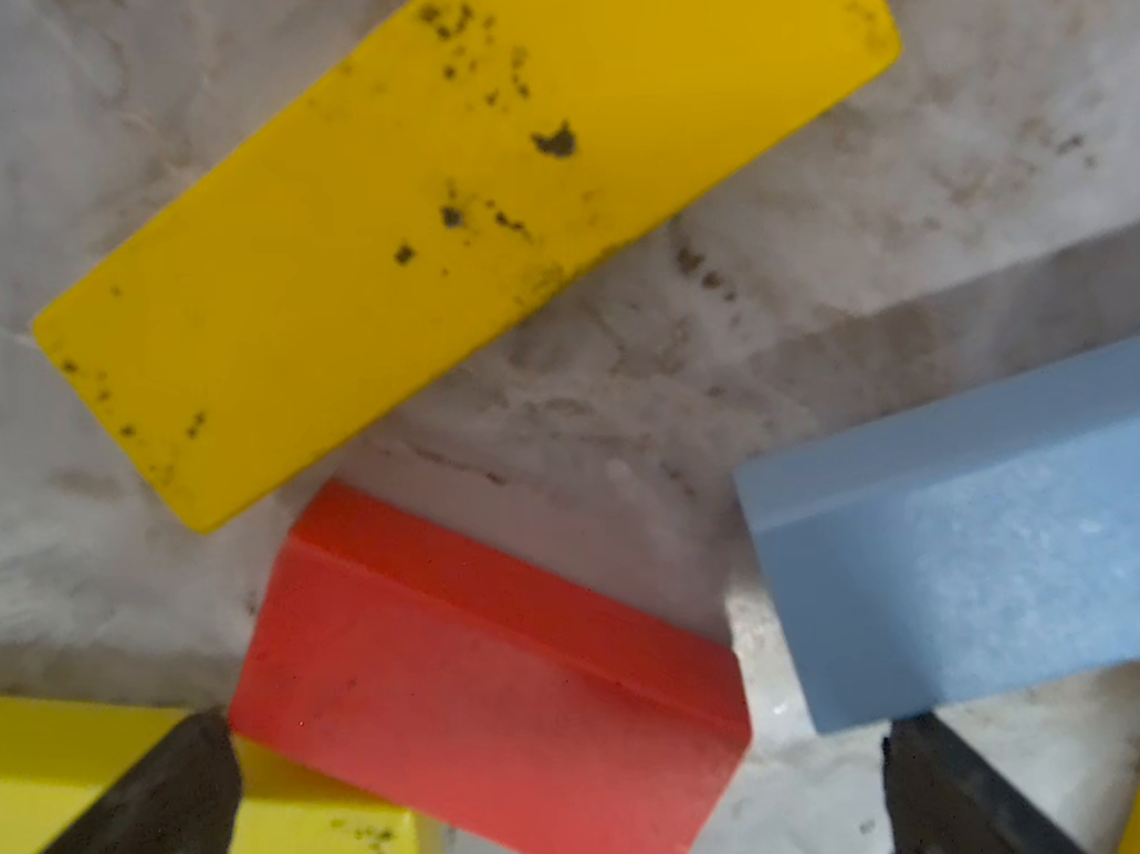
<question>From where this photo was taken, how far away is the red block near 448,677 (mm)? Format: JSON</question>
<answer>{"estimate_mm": 91}</answer>
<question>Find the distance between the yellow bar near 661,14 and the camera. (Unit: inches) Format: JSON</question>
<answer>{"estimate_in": 2.8}</answer>
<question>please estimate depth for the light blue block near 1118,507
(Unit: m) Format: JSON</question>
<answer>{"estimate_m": 0.078}</answer>
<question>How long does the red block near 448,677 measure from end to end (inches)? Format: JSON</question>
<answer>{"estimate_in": 2.4}</answer>
